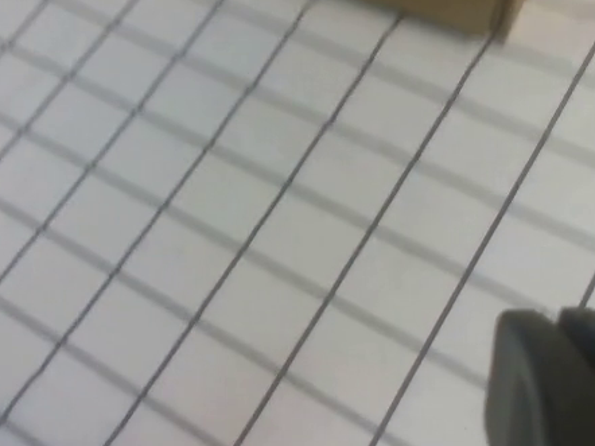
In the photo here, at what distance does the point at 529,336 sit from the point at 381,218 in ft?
0.935

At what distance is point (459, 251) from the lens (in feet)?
1.248

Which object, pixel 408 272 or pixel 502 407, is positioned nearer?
pixel 502 407

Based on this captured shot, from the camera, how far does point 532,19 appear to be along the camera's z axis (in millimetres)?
438

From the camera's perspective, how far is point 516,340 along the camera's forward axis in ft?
0.355

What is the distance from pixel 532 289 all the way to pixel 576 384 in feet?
0.935

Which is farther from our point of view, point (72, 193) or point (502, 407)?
point (72, 193)

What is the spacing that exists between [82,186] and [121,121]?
0.142ft

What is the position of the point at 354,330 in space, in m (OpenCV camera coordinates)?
(0.025, 0.048, 0.366)

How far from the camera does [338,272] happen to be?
379 millimetres

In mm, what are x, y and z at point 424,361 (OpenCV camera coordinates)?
(54, 60, 357)

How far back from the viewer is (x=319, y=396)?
0.351 meters

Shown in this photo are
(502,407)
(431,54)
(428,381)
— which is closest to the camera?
(502,407)

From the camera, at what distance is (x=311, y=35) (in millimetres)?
446

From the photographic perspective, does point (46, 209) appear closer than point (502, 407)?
No

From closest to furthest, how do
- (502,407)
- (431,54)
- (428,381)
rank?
(502,407), (428,381), (431,54)

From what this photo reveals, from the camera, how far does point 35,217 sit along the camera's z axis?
40.4cm

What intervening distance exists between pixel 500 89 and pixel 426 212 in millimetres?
80

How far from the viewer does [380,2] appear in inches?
17.39

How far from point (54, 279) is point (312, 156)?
0.141 meters

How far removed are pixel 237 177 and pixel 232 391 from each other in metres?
0.110

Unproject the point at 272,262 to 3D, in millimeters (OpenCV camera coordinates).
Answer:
(-12, 18, 383)

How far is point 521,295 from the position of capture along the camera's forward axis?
1.208ft
